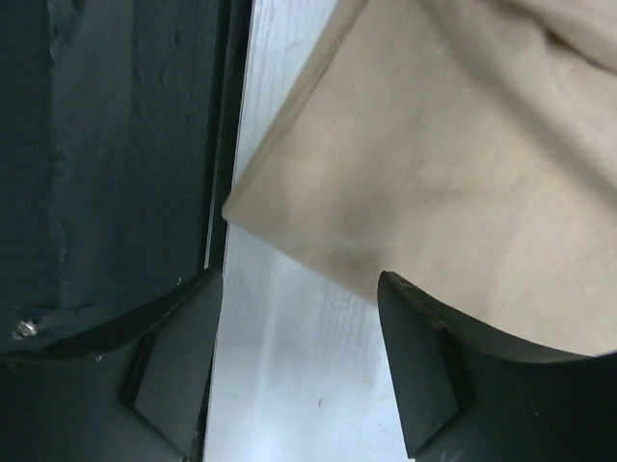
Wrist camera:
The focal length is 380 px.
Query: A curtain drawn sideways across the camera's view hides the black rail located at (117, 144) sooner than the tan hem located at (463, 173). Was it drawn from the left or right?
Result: left
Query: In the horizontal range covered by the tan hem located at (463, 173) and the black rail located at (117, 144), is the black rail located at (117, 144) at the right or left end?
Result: left
